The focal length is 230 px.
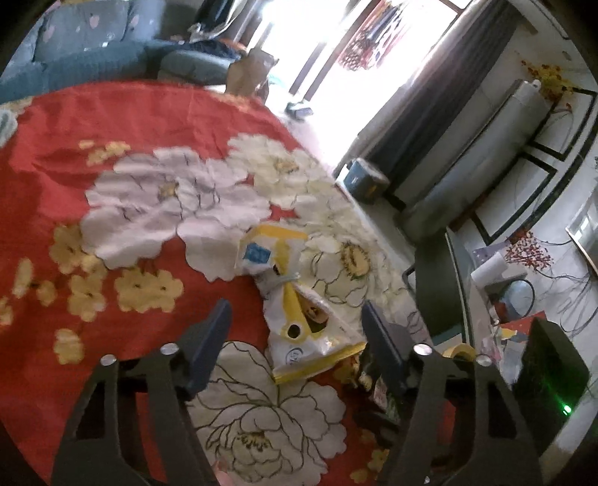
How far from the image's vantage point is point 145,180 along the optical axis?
0.16 meters

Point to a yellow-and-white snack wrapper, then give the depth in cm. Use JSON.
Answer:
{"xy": [295, 310], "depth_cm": 13.3}

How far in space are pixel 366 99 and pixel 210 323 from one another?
2.68 m

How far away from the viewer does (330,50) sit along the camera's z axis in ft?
5.10

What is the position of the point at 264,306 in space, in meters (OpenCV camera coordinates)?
(-0.021, 0.039, 0.143)

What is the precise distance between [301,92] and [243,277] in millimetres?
2334

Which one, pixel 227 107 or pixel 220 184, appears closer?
pixel 220 184

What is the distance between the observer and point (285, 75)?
186.6 cm

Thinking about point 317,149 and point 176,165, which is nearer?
point 176,165

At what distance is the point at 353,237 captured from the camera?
236 mm

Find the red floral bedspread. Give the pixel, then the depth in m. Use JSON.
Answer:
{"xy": [112, 194], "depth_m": 0.130}

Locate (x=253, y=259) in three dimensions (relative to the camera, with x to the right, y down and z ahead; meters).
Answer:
(-0.028, 0.009, 0.147)

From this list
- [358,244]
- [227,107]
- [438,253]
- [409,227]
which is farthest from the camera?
[409,227]

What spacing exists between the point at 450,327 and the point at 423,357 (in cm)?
86.3

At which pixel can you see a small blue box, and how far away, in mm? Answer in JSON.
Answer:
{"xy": [364, 181], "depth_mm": 1590}

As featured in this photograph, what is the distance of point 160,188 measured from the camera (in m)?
0.16

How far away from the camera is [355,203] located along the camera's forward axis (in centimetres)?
163.3

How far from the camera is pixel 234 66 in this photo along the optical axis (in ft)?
1.95

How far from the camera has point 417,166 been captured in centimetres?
169.7

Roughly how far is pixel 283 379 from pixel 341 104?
8.735ft
